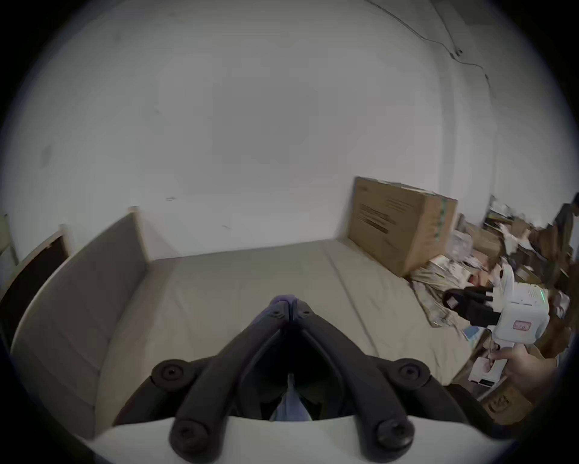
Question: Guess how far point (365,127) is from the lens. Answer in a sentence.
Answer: The depth of point (365,127) is 1068 millimetres.

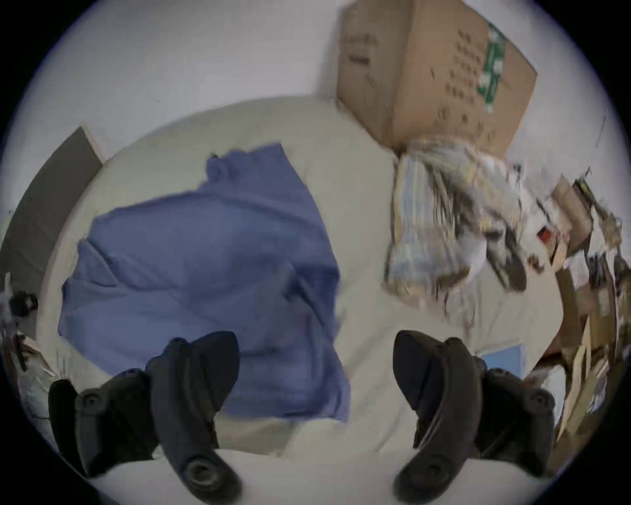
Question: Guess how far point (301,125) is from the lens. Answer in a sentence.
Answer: The depth of point (301,125) is 461 millimetres.

